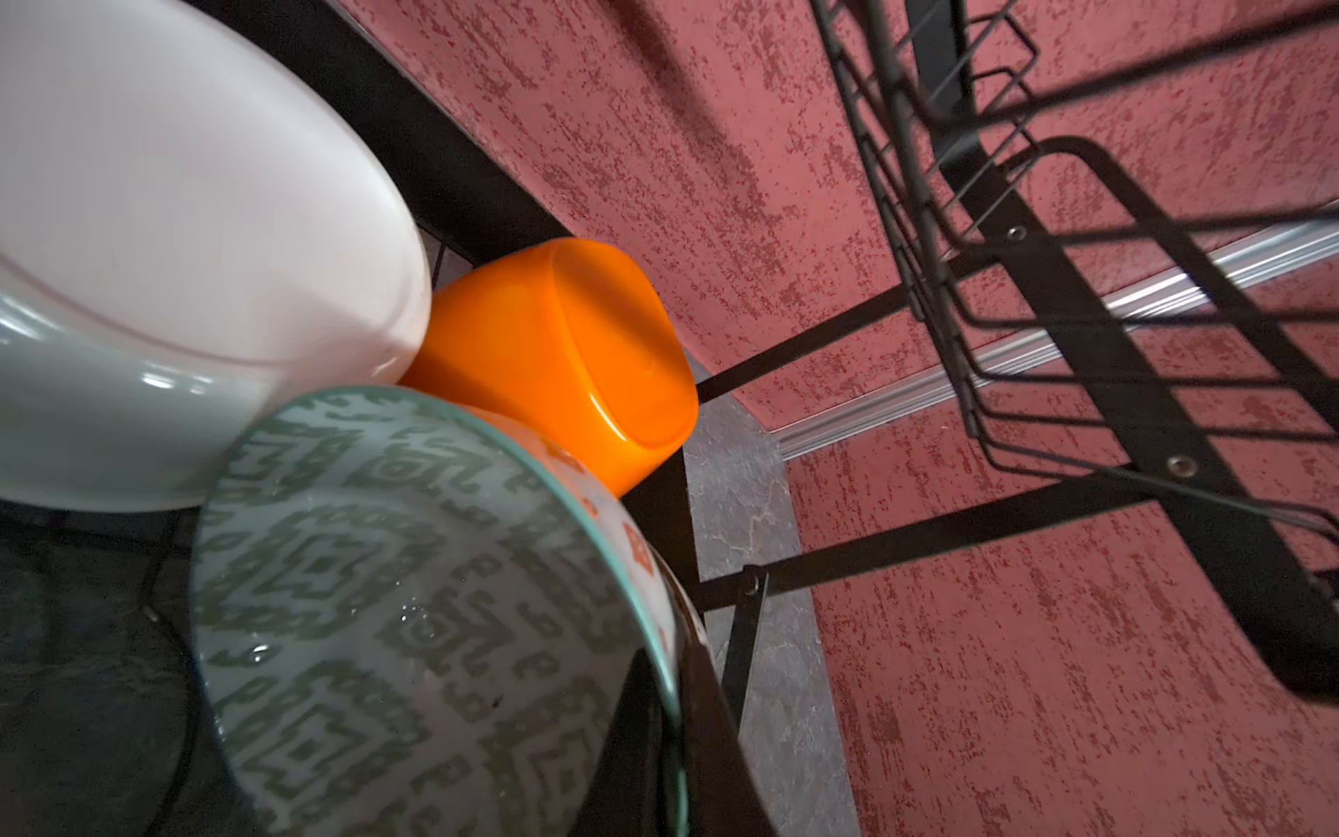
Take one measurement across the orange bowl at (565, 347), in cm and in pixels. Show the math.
Actual span: about 10.5 cm
Edges: (449, 285), (698, 415)
Apparent span = sqrt((698 - 449)^2 + (415 - 285)^2) = 281 px
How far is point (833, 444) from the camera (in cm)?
67.7
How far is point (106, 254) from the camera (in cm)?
8.3
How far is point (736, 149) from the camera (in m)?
0.36
